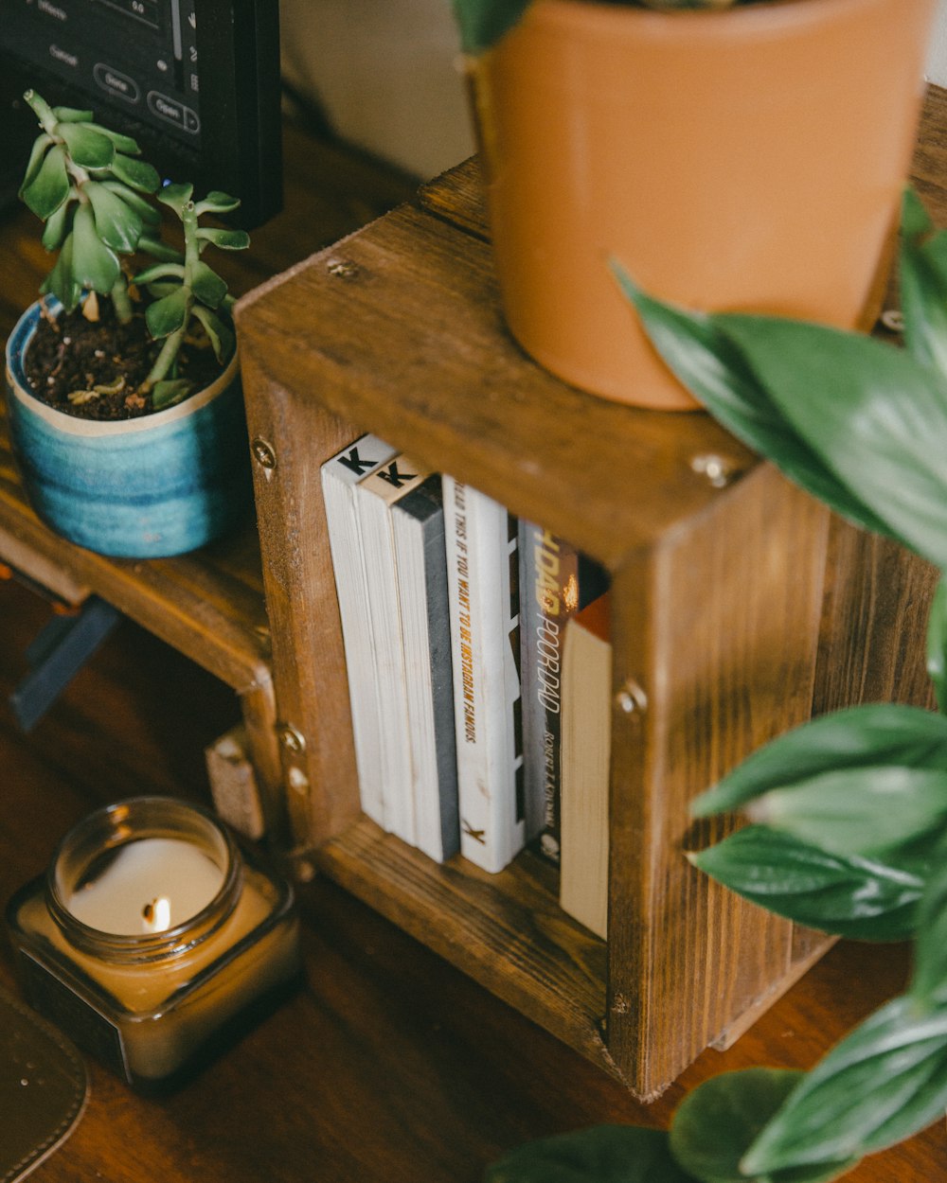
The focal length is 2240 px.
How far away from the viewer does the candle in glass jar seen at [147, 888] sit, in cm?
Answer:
about 110.6 centimetres
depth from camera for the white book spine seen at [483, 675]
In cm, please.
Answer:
about 103.4 centimetres
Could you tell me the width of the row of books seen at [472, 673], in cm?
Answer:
about 12.6 centimetres
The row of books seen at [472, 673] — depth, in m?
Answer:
about 1.040 metres
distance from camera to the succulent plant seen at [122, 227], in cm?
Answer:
about 100.7 centimetres
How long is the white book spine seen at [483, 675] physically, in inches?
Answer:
about 7.0 inches
